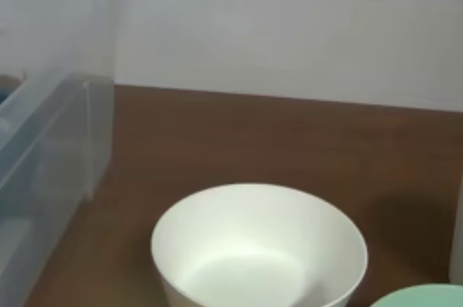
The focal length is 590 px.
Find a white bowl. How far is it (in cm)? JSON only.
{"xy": [259, 248], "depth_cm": 38.0}
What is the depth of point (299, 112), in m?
0.59
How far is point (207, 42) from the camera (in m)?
0.60
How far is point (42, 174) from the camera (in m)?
0.32
